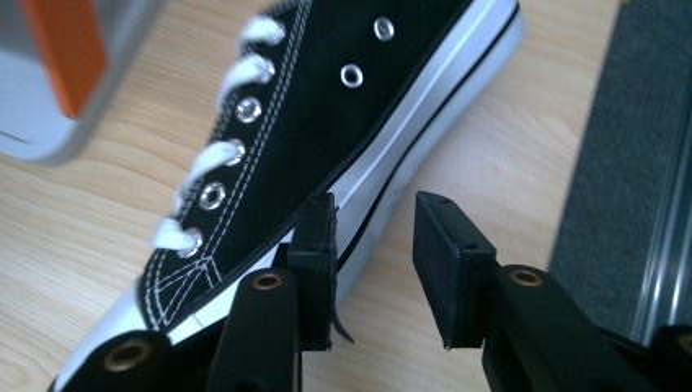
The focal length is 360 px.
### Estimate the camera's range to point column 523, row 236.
Around 19.4 centimeters

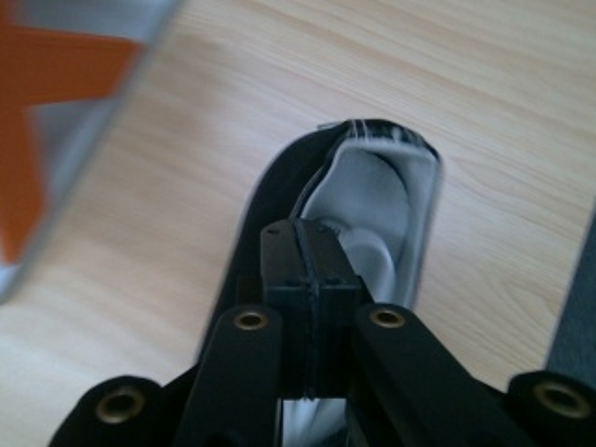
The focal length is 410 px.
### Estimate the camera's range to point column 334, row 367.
Around 8.3 centimeters

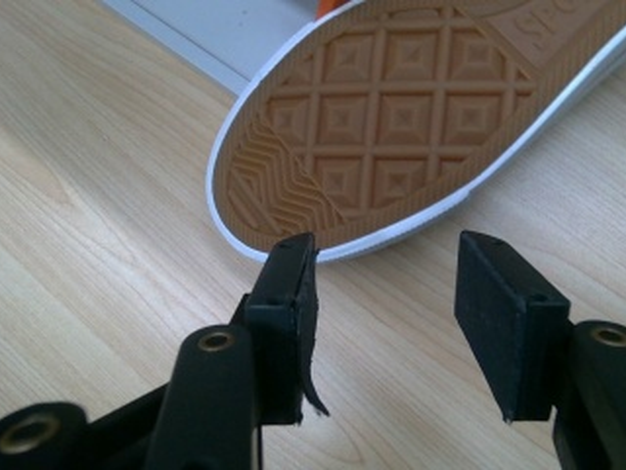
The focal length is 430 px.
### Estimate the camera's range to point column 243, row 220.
Around 18.1 centimeters

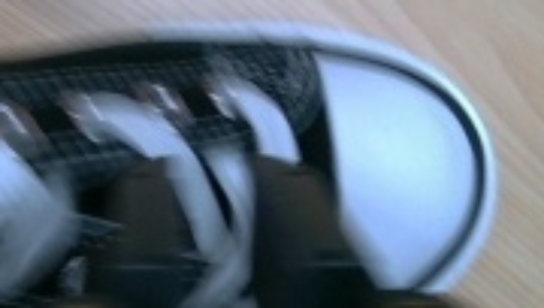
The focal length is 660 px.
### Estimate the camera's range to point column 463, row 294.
Around 20.8 centimeters

